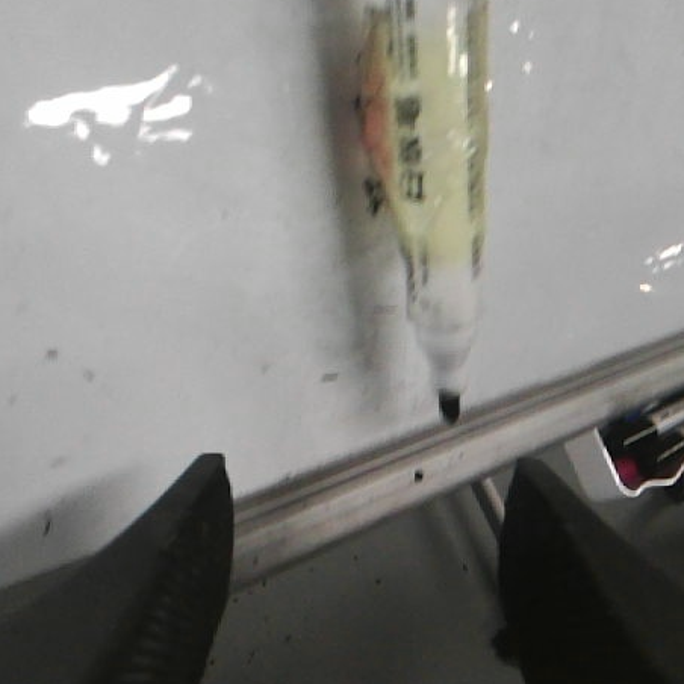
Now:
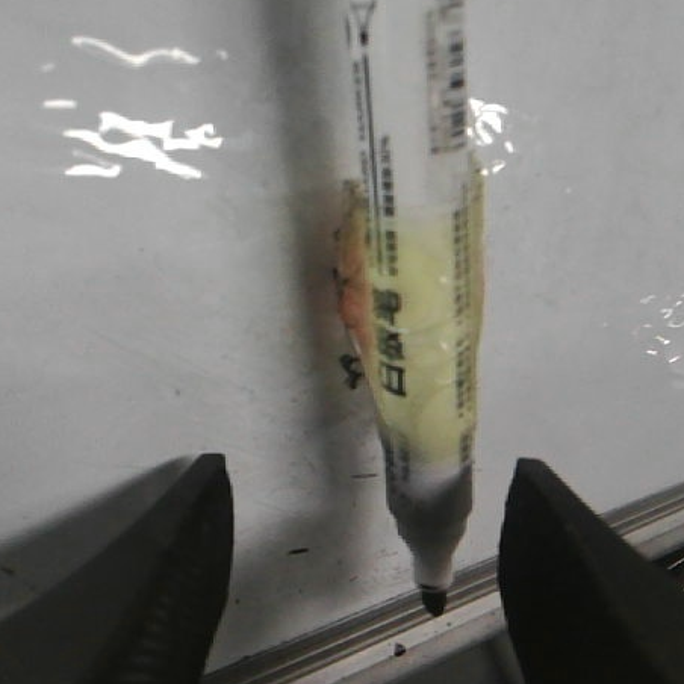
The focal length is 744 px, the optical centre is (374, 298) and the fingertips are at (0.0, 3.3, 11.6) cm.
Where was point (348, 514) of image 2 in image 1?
[372, 345]
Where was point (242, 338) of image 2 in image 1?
[278, 165]
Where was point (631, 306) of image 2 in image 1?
[617, 153]
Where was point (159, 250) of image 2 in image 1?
[207, 72]
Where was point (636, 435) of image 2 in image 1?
[623, 284]
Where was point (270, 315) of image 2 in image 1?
[300, 144]
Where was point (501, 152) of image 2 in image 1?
out of view
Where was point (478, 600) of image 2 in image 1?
[487, 434]
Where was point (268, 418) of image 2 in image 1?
[301, 246]
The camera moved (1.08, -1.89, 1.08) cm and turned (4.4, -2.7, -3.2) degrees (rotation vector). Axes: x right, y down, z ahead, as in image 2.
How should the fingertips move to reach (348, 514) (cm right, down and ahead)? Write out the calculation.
Same point in image 1: (372, 345)
Lens distortion: small
Corrected for the turn = (372, 345) rotated by (-4.4, 2.7, 3.2) degrees = (403, 404)
Parallax in y = 404 - 514 = -110 px
Pixels from centre = 404 - 298 = 106 px
Depth = (focal length · move down - pixels from centre · move ahead) / parallax = (744 · (-1.89) - 106 · 1.08) / (-110) = (-1406.16 - 114.48) / (-110) = -1520.64 / (-110) = 13.8 cm
Right of the camera = (x - centre x) · depth / focal length = (348 - 374) · 13.8 / 744 = -0.5 cm
Down from the camera = (y - centre y) · depth / focal length = (514 - 298) · 13.8 / 744 = 4.0 cm
From the fingertips = (right, down, depth) - fingertips = (-0.5, 4.0, 13.8) - (0.0, 3.3, 11.6) = (-0.5, 0.7, 2.2) cm
Between the fingers? no
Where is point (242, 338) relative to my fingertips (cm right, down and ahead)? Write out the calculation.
Same point in image 1: (278, 165)
Lens distortion: small
Corrected for the turn = (278, 165) rotated by (-4.4, 2.7, 3.2) degrees = (320, 220)
Parallax in y = 220 - 338 = -118 px
Pixels from centre = 220 - 298 = -78 px
Depth = (focal length · move down - pixels from centre · move ahead) / parallax = (744 · (-1.89) - (-78) · 1.08) / (-118) = (-1406.16 - (-84.24)) / (-118) = -1321.92 / (-118) = 11.2 cm
Right of the camera = (x - centre x) · depth / focal length = (242 - 374) · 11.2 / 744 = -2.0 cm
Down from the camera = (y - centre y) · depth / focal length = (338 - 298) · 11.2 / 744 = 0.6 cm
From the fingertips = (right, down, depth) - fingertips = (-2.0, 0.6, 11.2) - (0.0, 3.3, 11.6) = (-2.0, -2.7, -0.4) cm
Between the fingers? no
